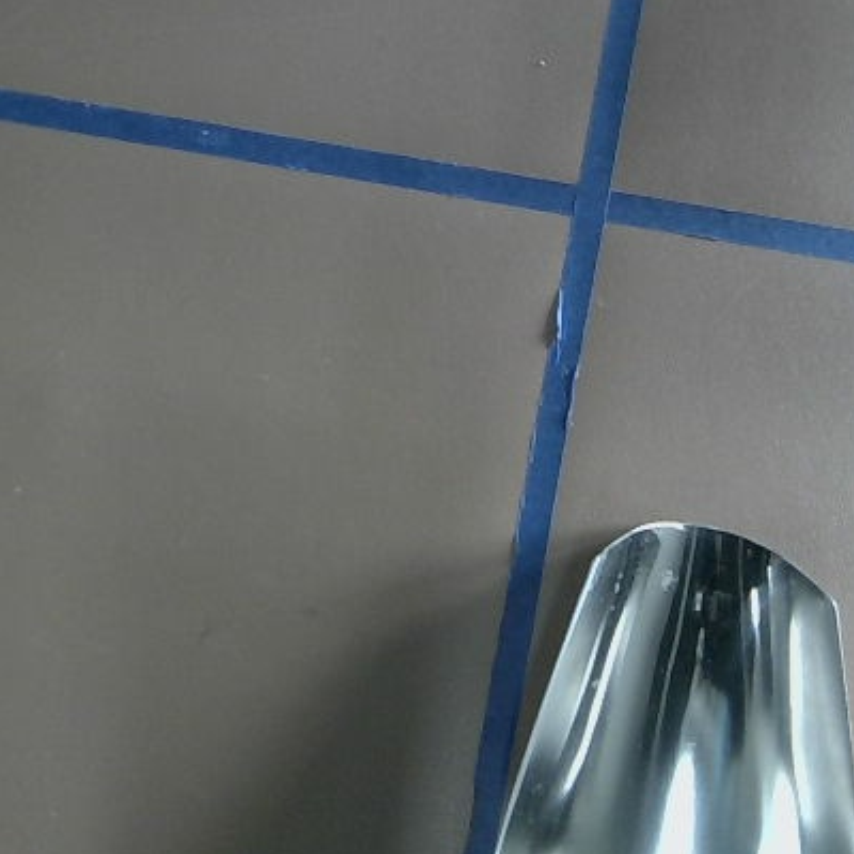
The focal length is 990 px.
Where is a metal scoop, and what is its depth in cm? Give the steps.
Position in the image: (690, 737)
Endpoints: (545, 694), (844, 694)
Size in the image = 844 − 545 = 299 px
Real size ≈ 8.7 cm
Depth = focal length × real size ÷ size in the image = 990 × 8.7 ÷ 299 = 28.8 cm
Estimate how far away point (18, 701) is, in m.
0.302
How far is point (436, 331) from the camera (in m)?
0.309
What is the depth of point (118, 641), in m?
0.303
